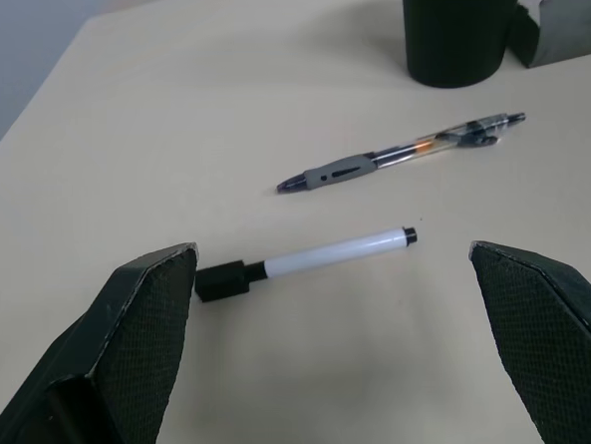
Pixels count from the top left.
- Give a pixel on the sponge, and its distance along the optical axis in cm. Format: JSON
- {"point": null, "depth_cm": null}
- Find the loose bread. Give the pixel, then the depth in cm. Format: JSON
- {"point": null, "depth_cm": null}
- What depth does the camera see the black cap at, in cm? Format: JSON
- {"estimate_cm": 17.5}
